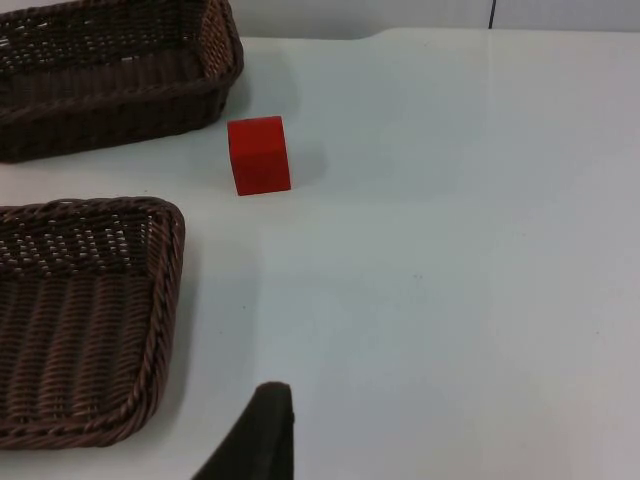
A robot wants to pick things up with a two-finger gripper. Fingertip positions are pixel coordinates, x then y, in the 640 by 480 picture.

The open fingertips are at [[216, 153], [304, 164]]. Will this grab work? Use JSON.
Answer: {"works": true}

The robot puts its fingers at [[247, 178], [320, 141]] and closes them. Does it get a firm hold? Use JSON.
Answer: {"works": false, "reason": "finger_hits_object"}

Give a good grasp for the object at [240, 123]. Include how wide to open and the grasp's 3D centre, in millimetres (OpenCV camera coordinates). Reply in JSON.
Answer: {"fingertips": [[221, 166], [298, 156]], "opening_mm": 71, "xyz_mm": [-54, -88, 559]}

